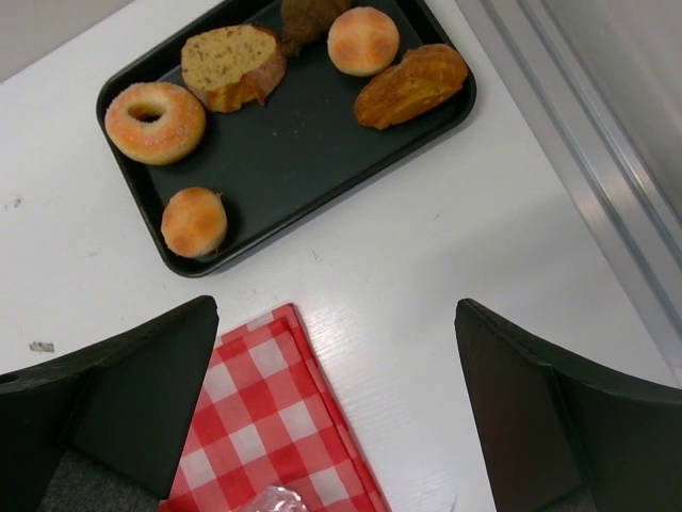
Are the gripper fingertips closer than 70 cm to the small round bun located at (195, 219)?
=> yes
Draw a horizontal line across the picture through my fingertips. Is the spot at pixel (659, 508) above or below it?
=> below
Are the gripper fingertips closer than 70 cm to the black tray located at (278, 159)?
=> yes
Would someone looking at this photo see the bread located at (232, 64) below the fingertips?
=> no
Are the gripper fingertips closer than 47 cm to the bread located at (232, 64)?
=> yes
